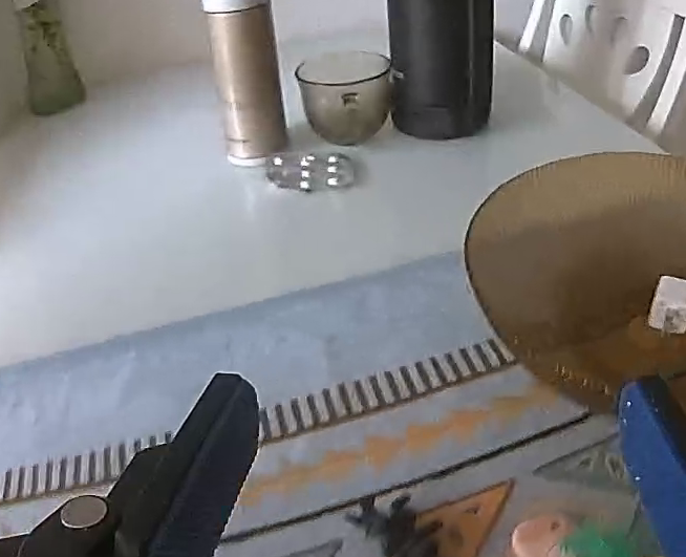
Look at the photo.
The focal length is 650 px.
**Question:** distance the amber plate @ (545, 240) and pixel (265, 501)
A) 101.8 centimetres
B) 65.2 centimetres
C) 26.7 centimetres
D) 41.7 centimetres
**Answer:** C

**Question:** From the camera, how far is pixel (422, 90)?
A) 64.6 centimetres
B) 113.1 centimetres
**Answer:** A

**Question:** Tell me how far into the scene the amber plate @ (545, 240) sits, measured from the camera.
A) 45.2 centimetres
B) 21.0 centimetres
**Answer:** A

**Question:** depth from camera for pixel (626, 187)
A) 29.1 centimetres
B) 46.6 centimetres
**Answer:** B

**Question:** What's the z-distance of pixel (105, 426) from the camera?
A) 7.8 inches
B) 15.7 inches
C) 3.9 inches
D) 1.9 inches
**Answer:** B

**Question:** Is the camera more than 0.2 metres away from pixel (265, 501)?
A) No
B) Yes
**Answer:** B

